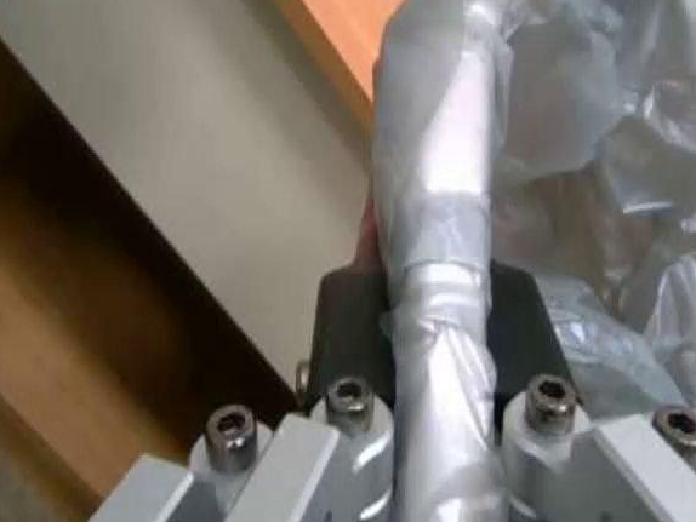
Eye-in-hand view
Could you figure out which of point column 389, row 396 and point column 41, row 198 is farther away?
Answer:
The more distant is point column 41, row 198.
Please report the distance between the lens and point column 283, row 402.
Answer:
That's 70.8 cm.
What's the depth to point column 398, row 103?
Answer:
Somewhere near 12.8 cm.
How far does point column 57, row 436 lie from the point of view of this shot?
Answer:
Depth: 51.4 cm.
